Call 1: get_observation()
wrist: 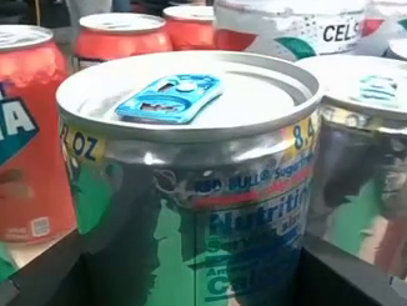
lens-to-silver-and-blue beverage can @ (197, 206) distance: 2.6 inches
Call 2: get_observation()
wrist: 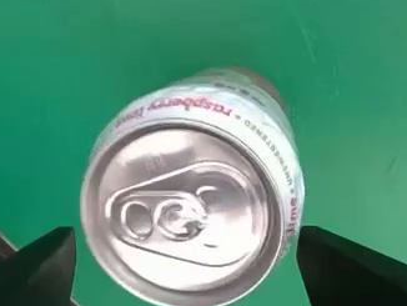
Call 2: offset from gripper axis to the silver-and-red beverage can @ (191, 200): Left by 0.1 inches, up by 0.5 inches
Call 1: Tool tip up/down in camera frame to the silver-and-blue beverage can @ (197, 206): Up
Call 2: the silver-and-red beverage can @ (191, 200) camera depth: 4.3 inches
